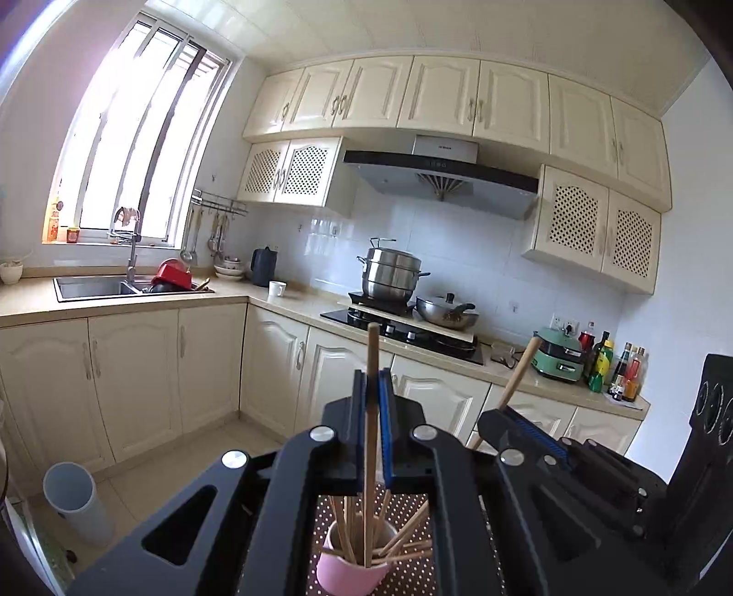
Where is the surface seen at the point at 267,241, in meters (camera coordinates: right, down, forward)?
(-0.774, -0.504, 2.026)

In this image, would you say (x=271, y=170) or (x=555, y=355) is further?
(x=271, y=170)

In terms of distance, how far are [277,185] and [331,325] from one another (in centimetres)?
102.1

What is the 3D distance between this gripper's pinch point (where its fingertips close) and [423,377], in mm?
1004

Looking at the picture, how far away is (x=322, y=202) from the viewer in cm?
148.1

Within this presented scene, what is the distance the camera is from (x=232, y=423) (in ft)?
4.651

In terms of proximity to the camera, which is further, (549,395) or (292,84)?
(292,84)

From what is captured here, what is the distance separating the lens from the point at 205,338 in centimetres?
115.4

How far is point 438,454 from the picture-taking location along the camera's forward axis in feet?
0.235

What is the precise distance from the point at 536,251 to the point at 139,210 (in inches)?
82.67

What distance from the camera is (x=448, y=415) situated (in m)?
1.051

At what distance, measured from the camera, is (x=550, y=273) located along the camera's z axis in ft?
4.431

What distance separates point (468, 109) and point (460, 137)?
0.533ft

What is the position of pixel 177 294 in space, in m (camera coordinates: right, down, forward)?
(-0.834, -0.056, 1.030)

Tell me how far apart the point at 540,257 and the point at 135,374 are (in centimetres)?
191.9

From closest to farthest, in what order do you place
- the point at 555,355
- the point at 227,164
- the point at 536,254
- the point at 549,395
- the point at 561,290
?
the point at 549,395 → the point at 555,355 → the point at 536,254 → the point at 561,290 → the point at 227,164

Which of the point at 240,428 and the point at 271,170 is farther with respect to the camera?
the point at 271,170

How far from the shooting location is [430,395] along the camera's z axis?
1073 millimetres

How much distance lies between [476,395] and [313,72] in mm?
2036

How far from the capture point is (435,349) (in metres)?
1.139

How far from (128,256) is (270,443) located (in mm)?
1278

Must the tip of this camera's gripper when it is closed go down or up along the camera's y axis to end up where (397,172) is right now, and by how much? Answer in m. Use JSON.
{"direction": "up", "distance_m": 0.677}

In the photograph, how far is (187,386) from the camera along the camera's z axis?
1093 mm

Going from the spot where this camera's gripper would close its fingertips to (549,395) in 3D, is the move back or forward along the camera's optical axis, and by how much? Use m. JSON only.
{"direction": "forward", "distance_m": 0.767}

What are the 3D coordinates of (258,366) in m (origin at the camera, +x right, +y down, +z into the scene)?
(-0.588, 0.314, 1.397)

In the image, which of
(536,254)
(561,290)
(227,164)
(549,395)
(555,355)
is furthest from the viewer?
(227,164)

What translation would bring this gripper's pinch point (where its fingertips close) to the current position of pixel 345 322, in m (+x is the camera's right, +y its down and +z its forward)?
(-0.105, 0.034, 1.145)
